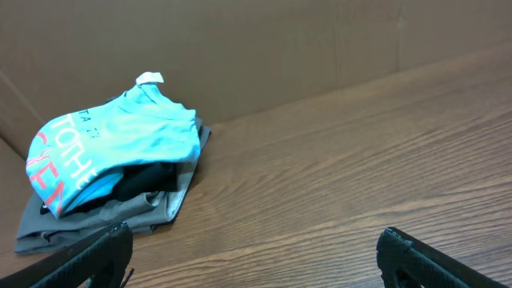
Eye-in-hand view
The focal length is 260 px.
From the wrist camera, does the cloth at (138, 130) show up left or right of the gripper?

left

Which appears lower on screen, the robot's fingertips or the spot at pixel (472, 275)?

The spot at pixel (472, 275).

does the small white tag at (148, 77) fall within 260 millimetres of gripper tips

Nope.

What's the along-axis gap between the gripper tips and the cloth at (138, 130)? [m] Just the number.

0.286

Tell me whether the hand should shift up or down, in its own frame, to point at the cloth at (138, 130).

down

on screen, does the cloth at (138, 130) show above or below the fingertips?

Above.

